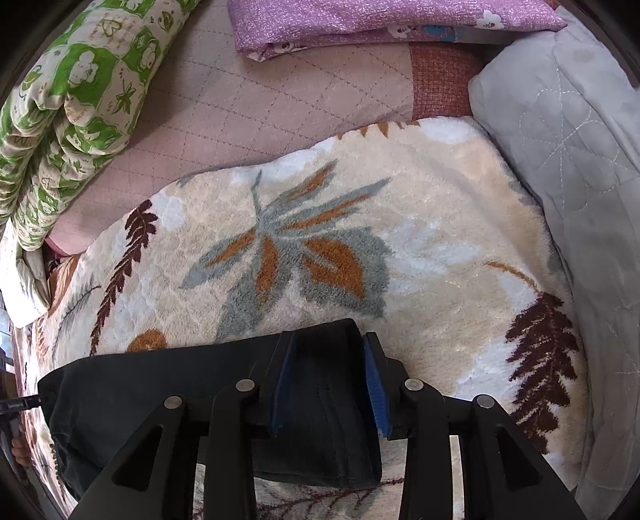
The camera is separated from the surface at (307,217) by 6.9 inches.
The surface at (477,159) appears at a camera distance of 6.0 inches.
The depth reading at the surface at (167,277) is 7.5 inches.
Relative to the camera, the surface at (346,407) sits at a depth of 4.1 inches.
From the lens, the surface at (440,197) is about 6.1 inches away.
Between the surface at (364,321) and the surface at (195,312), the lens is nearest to the surface at (364,321).
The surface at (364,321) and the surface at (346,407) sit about 2.0 inches from each other.
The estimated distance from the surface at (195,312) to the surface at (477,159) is 9.9 inches.
